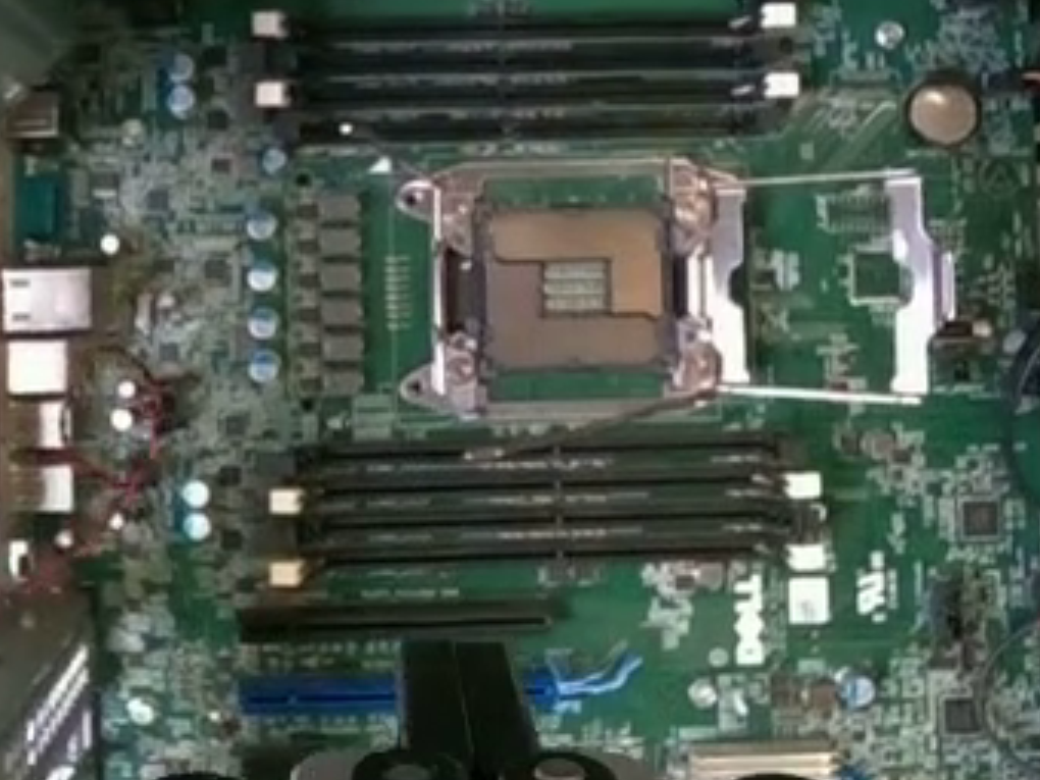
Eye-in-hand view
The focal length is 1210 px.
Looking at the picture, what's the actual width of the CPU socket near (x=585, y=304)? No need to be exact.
3 in or so.

